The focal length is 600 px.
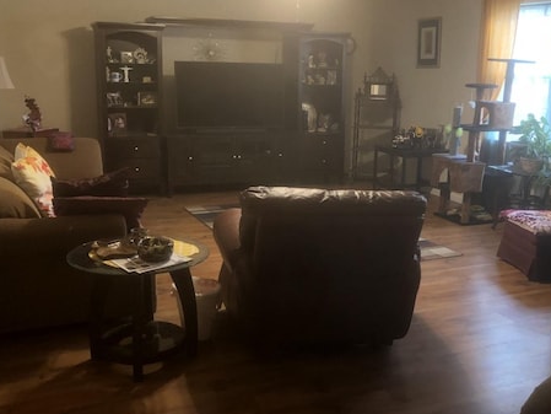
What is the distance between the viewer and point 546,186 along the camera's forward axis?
5.05 metres

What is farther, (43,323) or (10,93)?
(10,93)

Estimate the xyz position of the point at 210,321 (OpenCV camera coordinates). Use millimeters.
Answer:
(-326, 575, 3057)

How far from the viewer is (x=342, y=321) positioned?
2783mm

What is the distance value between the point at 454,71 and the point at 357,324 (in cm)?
429

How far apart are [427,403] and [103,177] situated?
192 centimetres

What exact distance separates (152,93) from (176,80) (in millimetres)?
288

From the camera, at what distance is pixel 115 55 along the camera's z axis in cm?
631

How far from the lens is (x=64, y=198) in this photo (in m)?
3.02

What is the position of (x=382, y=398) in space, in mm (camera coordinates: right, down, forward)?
(458, 819, 2564)

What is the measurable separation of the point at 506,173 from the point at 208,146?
3.12 meters

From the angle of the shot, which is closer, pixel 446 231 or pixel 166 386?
pixel 166 386

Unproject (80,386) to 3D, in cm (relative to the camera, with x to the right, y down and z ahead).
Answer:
(-84, 77, 265)

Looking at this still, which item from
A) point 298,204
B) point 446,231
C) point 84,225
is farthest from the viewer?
point 446,231

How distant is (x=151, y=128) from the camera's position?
6708 mm

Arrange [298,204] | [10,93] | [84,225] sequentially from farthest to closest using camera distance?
1. [10,93]
2. [84,225]
3. [298,204]

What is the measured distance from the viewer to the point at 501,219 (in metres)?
5.24

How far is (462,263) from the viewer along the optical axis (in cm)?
438

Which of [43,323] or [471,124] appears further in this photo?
[471,124]

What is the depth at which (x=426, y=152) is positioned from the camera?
20.5 feet

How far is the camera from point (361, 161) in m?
7.68

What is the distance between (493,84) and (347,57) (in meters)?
2.32

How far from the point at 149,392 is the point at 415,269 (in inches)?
51.6
